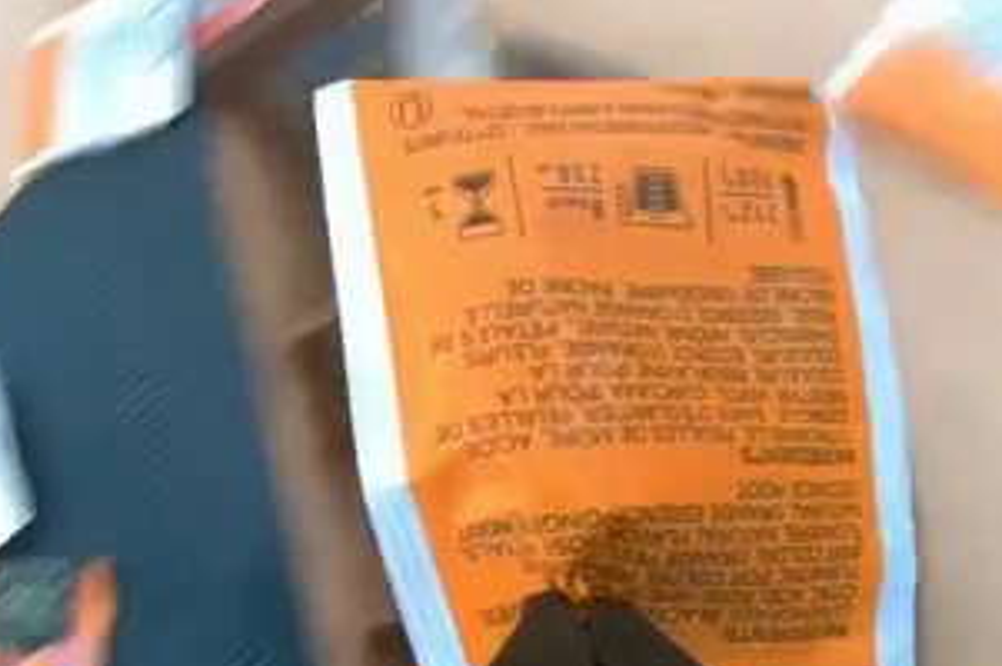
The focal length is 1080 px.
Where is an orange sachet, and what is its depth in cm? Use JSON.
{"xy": [607, 357], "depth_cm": 11.1}
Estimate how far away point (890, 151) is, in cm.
26.3
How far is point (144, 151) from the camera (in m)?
0.38
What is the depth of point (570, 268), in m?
0.11
